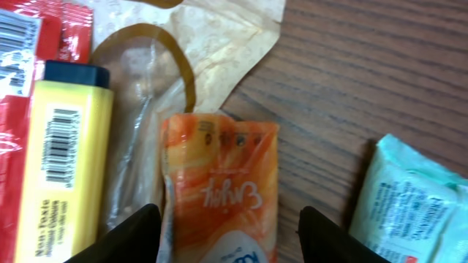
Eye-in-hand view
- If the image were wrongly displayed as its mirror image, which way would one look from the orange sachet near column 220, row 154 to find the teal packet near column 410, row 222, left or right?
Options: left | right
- left
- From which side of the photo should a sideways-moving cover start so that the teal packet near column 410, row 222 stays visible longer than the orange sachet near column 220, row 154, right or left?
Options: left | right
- left
